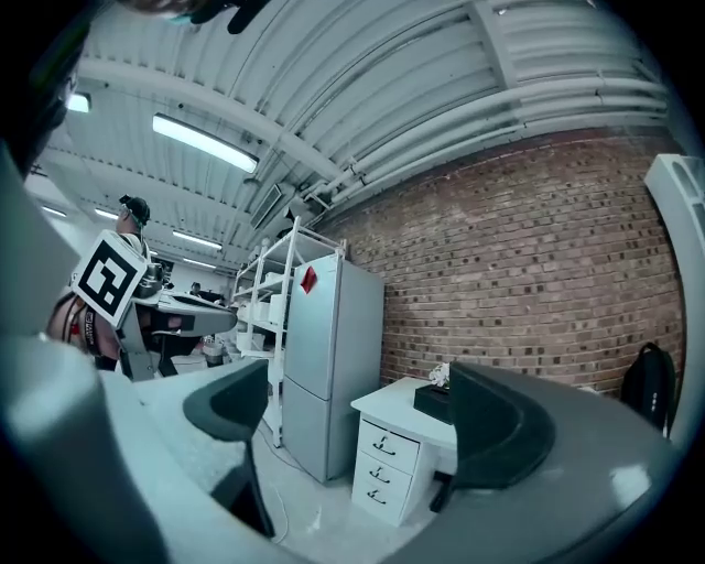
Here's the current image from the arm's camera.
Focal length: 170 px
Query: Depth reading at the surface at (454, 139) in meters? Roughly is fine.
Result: 1.0 metres
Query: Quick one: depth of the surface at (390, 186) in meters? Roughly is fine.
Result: 1.8 metres
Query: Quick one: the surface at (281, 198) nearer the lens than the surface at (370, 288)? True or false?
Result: false
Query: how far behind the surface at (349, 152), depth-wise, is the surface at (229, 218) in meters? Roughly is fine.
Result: 1.3 metres
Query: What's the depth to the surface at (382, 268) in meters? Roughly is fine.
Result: 1.6 metres
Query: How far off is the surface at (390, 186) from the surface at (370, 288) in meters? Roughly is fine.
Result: 1.3 metres
